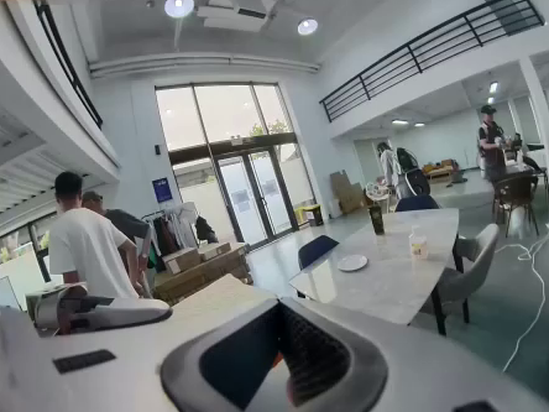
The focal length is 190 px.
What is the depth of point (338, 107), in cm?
479.0
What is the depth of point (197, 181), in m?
3.830
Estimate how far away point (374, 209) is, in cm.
109.3
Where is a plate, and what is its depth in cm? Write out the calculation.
Location: (351, 264)
Endpoints: (337, 266), (368, 260)
Size in the image = √((368 − 337)² + (266 − 260)²) = 32 px
Real size ≈ 15.5 cm
Distance = focal length × real size ÷ size in the image = 190 × 15.5 ÷ 32 = 92.0 cm
